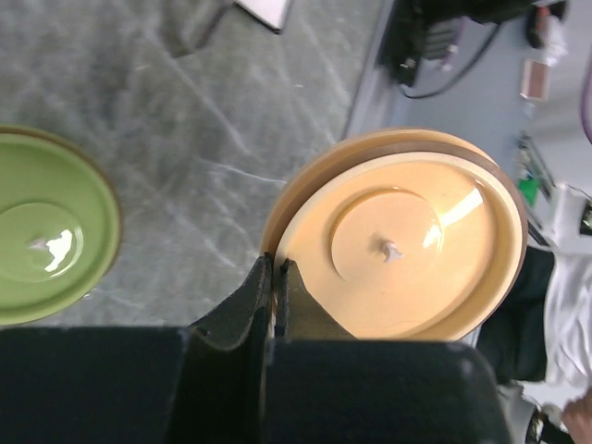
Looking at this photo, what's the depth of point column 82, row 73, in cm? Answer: 22cm
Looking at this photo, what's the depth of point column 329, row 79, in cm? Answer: 36cm
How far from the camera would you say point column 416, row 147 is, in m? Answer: 0.12m
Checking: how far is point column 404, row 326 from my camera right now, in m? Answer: 0.17m
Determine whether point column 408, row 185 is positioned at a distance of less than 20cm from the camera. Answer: yes
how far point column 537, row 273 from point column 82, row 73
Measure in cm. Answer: 105cm
